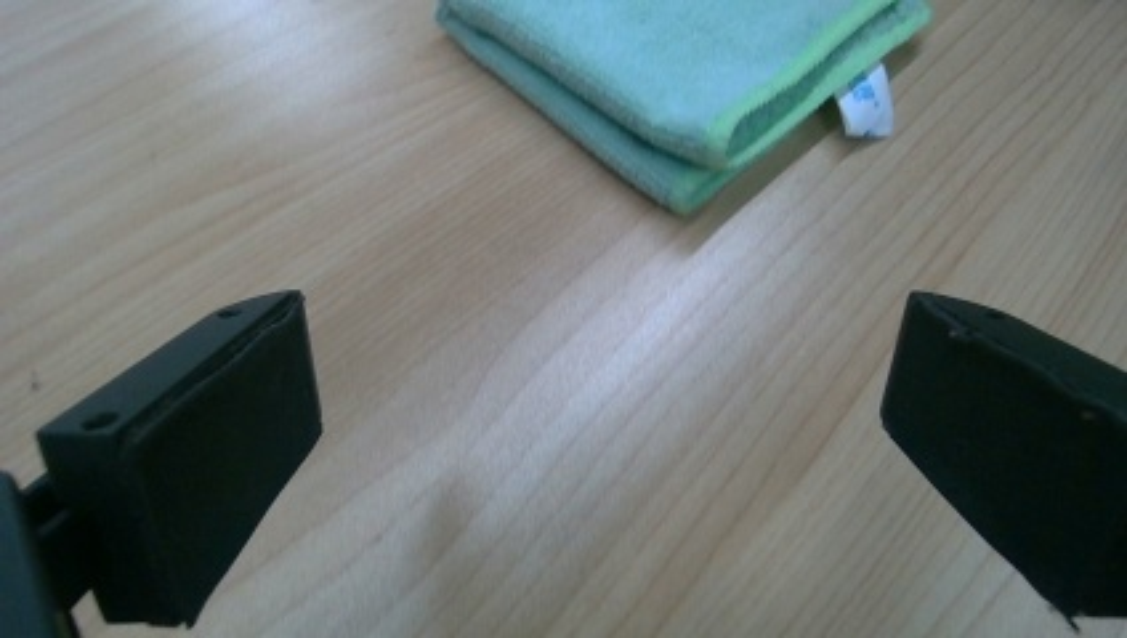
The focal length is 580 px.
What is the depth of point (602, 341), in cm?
15.5
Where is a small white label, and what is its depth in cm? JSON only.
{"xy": [867, 97], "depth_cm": 17.7}
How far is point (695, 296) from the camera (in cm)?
16.0
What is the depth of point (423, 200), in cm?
17.7
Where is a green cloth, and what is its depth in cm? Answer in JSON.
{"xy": [673, 81], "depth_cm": 16.6}
